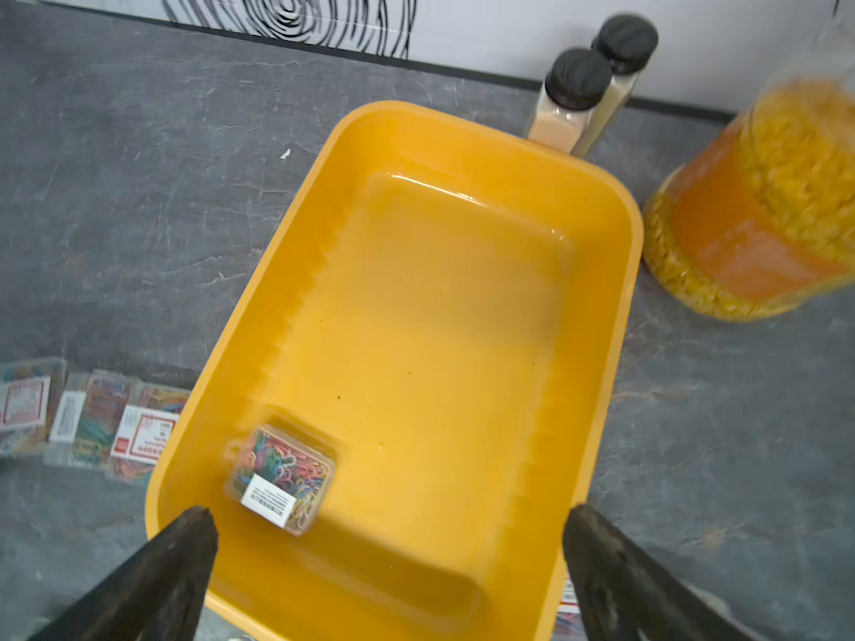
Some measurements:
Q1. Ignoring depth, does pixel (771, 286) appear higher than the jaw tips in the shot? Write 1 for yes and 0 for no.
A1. 1

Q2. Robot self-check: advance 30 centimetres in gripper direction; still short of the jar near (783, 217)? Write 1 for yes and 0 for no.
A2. 0

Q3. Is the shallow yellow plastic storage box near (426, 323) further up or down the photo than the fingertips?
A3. up

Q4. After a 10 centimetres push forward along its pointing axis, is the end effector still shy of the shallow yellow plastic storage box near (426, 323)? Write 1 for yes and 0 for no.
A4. 1

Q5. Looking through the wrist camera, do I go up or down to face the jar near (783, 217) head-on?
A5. up

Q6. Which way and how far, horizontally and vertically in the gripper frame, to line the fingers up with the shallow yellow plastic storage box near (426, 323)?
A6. 3.0 centimetres right / 5.5 centimetres down

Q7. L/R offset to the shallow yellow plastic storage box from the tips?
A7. 3.0 centimetres right

